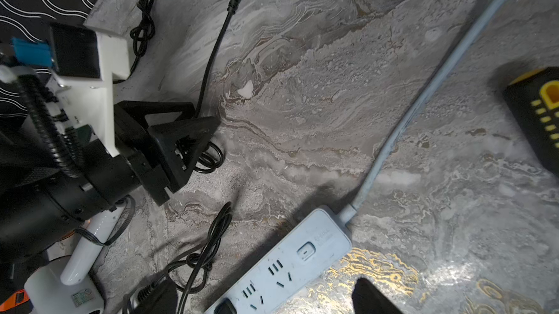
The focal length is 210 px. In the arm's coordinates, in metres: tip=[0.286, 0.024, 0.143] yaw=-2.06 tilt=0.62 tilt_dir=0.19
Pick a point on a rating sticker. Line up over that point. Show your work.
Rating sticker: at (80, 295)
Spot straight below the gripper: (316, 232)
Offset right in the image ~ -0.389 m
Offset up in the image ~ -0.141 m
Image right, in the arm's axes = (cos(yaw), sin(yaw)) = (cos(-2.06), sin(-2.06)) = (-0.470, -0.883)
Image up, in the arm's axes = (-sin(yaw), cos(yaw)) = (0.883, -0.470)
Move = offset right * image right + offset up * image up = -0.389 * (-0.470, -0.883) + (-0.141) * (0.883, -0.470) = (0.058, 0.410) m
New position = tip + move = (0.286, 0.024) + (0.058, 0.410) = (0.344, 0.434) m
Length of the move = sqrt(0.058**2 + 0.410**2) = 0.414 m
Already lined up (within 0.02 m)? 0.414 >= 0.02, so no
